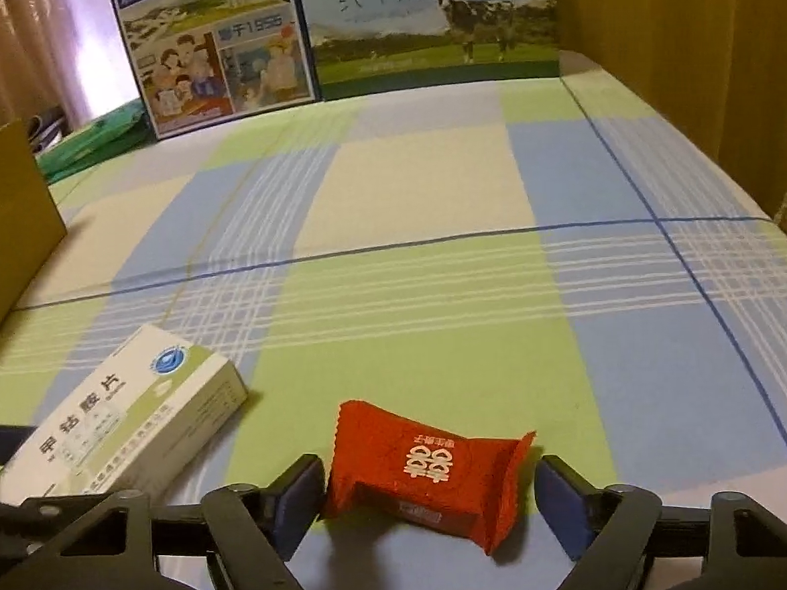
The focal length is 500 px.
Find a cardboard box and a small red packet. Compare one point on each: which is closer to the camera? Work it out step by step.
Cardboard box: pixel (156, 399), depth ≈ 18.6 cm
Small red packet: pixel (443, 481), depth ≈ 13.3 cm
Comparison: 13.3 < 18.6
Closer: small red packet
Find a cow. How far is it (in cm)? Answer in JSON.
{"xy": [469, 21], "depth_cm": 45.9}
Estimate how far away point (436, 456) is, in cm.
13.8
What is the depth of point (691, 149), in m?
0.346
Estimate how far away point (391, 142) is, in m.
0.404
